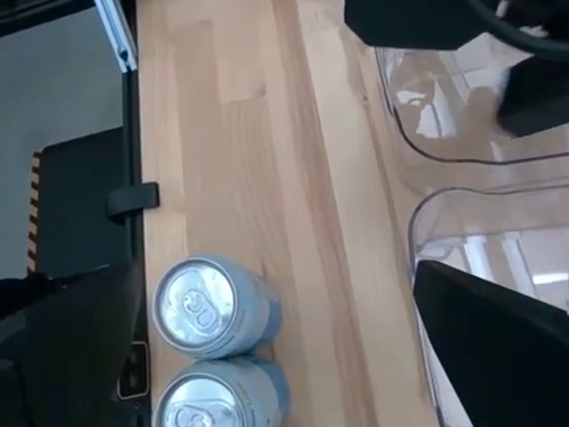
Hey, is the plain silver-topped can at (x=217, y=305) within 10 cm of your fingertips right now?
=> No.
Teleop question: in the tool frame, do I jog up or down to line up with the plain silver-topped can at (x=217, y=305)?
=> Down.
